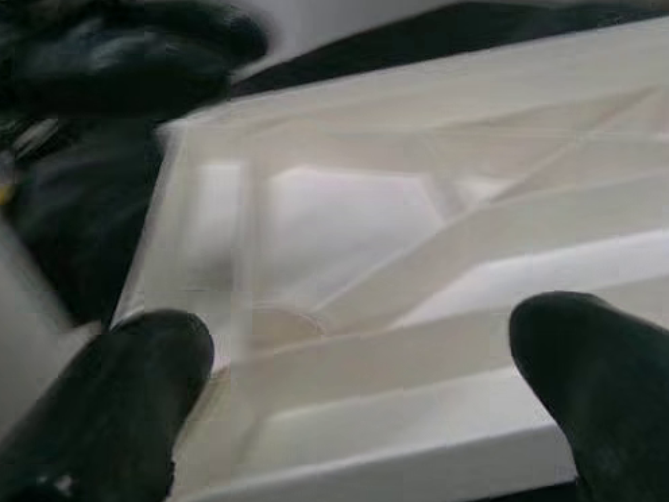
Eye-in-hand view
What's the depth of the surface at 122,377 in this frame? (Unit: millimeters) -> About 71 mm.
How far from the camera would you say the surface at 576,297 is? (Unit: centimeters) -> 9 cm or so.
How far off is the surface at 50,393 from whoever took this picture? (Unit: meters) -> 0.07 m or so.
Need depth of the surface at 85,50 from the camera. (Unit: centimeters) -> Estimated at 15 cm.
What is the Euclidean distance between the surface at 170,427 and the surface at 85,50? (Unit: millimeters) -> It's about 115 mm.
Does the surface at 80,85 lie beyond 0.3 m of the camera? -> No
